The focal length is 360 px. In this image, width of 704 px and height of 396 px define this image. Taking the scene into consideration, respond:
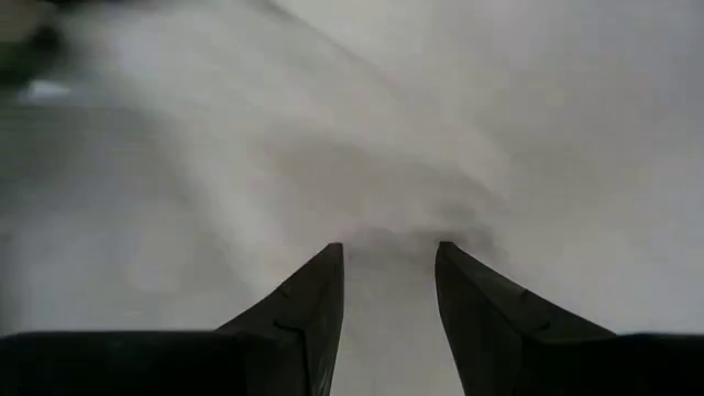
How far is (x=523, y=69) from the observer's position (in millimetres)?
155

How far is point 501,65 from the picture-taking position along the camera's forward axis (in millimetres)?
156
